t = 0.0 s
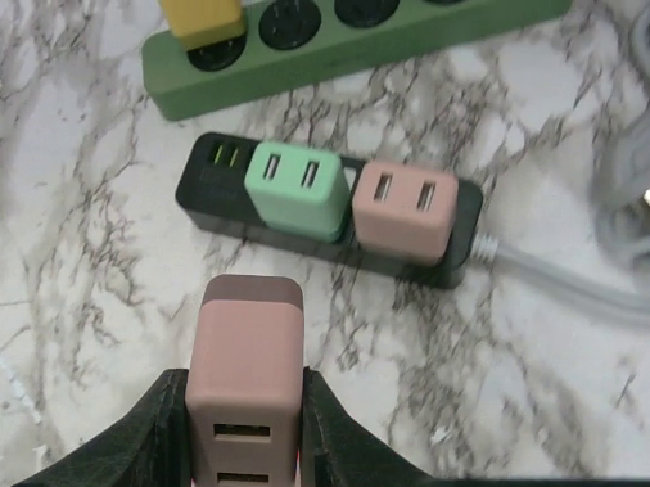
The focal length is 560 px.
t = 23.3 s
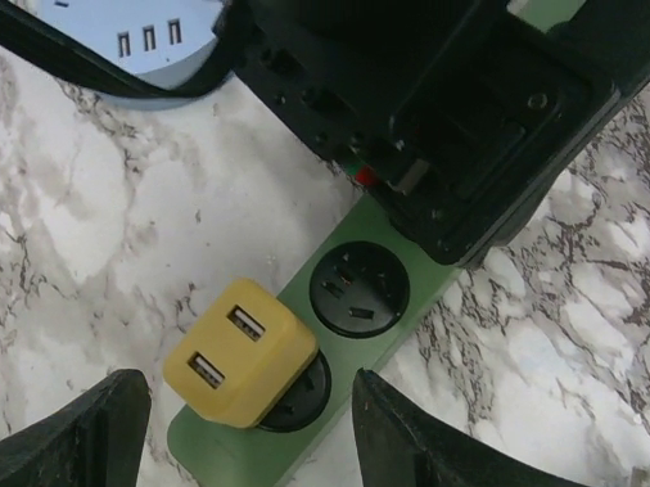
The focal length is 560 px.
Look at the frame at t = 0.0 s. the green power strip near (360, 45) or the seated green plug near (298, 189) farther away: The green power strip.
